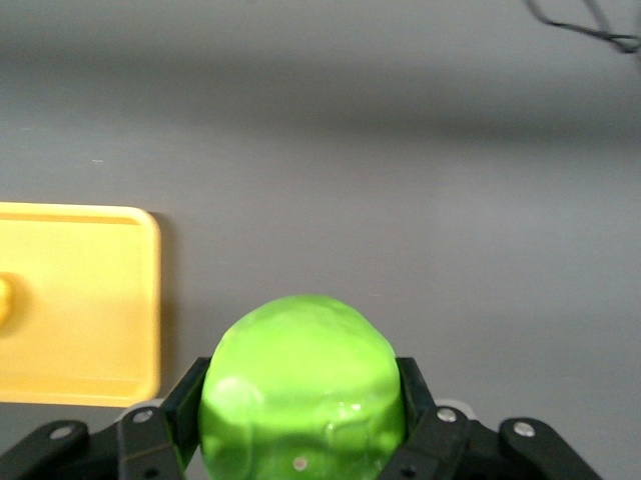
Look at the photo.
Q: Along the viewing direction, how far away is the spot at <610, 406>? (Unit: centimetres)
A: It's roughly 52.8 centimetres from the lens.
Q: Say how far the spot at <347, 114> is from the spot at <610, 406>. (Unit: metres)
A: It's about 0.536 metres.
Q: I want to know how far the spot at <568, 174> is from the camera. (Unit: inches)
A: 20.0 inches from the camera.
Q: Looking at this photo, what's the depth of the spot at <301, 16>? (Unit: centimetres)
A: 49.7 centimetres, roughly.
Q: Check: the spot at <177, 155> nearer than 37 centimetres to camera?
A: no
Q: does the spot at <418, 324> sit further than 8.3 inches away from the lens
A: yes
